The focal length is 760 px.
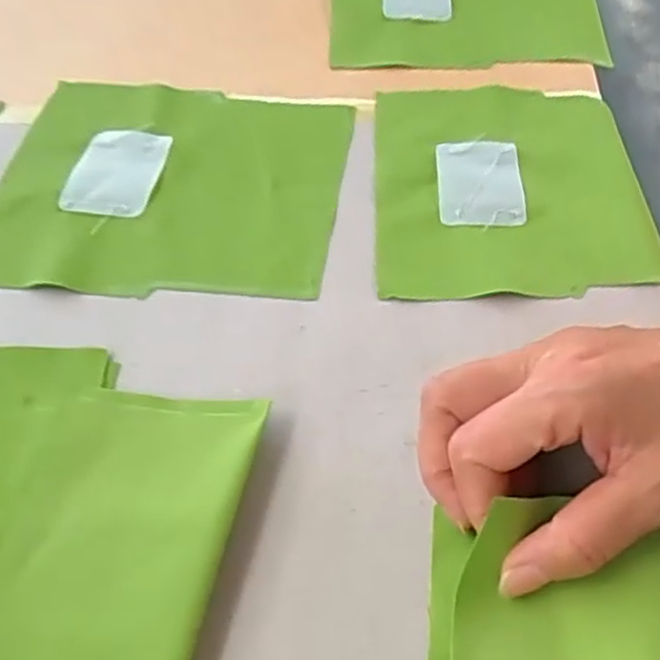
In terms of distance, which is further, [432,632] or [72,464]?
[72,464]

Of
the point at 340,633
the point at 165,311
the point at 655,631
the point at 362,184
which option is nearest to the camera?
the point at 655,631

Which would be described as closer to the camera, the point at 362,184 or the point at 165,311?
the point at 165,311

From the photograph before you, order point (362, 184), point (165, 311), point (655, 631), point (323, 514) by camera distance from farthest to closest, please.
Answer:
point (362, 184) → point (165, 311) → point (323, 514) → point (655, 631)

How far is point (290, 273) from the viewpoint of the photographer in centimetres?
35.7

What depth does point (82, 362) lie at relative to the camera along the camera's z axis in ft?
1.08

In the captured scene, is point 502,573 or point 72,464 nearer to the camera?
point 502,573

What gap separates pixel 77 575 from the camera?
0.26m

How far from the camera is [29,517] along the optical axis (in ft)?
0.93

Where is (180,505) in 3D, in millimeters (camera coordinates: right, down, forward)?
(-53, 63, 278)

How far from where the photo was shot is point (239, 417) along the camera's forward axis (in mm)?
300

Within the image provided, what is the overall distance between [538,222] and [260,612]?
8.74 inches

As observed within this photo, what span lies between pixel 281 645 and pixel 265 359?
121mm

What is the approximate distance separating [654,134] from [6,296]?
1502 mm

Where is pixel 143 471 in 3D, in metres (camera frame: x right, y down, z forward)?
(-0.069, 0.053, 0.291)

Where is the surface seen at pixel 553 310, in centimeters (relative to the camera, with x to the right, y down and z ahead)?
(10.0, -0.9, 33.5)

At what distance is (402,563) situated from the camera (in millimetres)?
267

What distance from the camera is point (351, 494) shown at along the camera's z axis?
28.3cm

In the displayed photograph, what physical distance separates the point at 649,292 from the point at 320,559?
0.621 ft

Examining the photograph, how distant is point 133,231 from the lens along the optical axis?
1.245 feet

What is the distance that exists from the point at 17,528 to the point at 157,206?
172 millimetres

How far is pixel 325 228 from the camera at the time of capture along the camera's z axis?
0.38 m

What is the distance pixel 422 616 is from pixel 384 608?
13 mm
